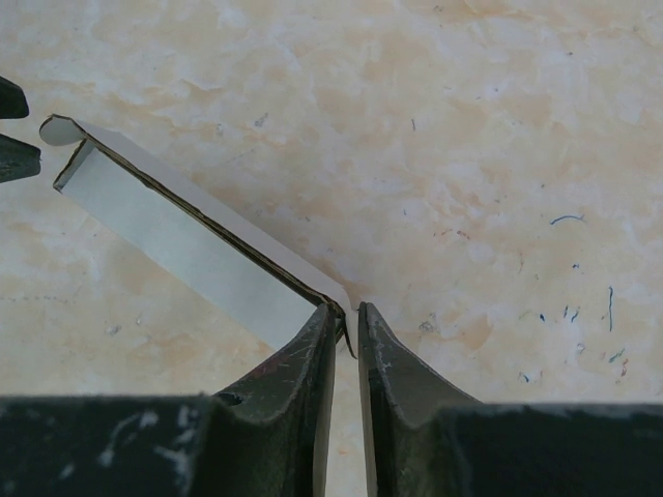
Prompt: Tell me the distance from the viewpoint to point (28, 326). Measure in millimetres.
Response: 254 millimetres

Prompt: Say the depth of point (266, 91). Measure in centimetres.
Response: 27.6 centimetres

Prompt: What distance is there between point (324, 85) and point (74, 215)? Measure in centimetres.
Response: 16.5 centimetres

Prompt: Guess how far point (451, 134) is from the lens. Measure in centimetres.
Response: 26.3 centimetres

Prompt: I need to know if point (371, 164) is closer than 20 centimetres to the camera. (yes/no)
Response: No

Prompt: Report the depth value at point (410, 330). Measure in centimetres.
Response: 24.1 centimetres

